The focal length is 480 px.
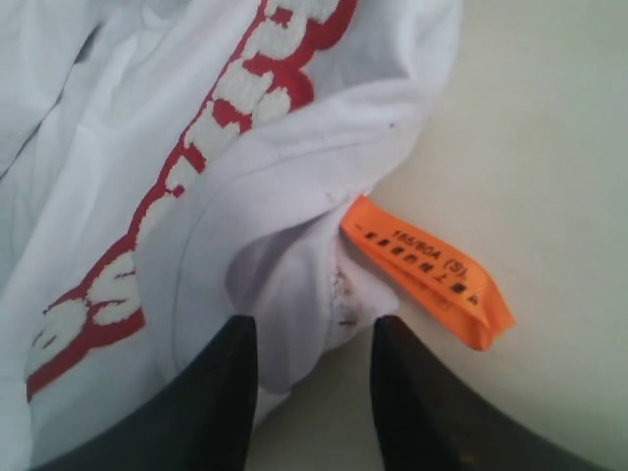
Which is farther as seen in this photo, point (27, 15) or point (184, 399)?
point (27, 15)

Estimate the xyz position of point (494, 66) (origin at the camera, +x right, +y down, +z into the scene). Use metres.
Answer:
(0.060, -0.050, 0.160)

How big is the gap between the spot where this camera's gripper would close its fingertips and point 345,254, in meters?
0.04

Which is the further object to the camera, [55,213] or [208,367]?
[55,213]

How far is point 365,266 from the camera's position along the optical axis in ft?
0.49

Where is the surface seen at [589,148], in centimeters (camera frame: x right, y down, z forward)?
(7.8, -2.0, 13.8)

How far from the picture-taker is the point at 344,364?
14.8 cm

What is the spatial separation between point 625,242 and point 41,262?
0.911 ft

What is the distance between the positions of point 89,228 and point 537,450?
0.27 metres

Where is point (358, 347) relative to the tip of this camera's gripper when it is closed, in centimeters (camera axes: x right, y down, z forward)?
(1.4, 0.8, 2.7)

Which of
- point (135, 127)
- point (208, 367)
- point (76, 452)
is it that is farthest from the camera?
point (135, 127)

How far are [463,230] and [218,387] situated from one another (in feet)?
0.30

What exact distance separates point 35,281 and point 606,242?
276 mm

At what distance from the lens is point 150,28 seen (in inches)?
12.11

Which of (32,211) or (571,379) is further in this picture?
(32,211)

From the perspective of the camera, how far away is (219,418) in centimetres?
7.8

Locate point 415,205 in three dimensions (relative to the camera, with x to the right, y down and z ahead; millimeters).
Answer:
(34, -4, 160)

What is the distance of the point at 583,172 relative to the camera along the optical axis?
13.7 cm

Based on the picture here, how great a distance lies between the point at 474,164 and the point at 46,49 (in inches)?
12.74

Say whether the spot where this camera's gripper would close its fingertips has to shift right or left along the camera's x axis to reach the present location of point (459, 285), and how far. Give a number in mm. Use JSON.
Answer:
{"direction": "right", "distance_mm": 37}

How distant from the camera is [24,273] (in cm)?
27.3

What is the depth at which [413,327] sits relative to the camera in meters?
0.15

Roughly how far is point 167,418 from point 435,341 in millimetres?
90

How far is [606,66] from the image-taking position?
0.14 m

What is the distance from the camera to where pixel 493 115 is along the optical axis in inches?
6.14

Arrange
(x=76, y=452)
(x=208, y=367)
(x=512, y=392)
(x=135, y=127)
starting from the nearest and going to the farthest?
(x=76, y=452)
(x=208, y=367)
(x=512, y=392)
(x=135, y=127)

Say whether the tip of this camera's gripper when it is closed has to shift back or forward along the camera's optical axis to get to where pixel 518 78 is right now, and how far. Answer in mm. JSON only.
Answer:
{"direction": "forward", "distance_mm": 35}
